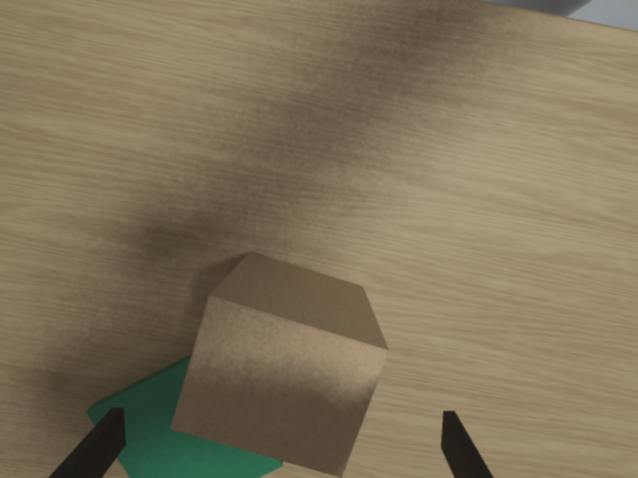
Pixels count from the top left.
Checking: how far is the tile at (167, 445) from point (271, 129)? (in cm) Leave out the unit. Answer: 21.0
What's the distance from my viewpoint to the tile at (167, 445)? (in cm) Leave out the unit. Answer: 24.6
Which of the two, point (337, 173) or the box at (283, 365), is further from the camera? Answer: point (337, 173)
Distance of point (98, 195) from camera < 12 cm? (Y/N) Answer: N
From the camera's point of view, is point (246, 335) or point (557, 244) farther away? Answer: point (557, 244)
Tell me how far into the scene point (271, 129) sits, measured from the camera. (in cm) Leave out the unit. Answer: 22.5
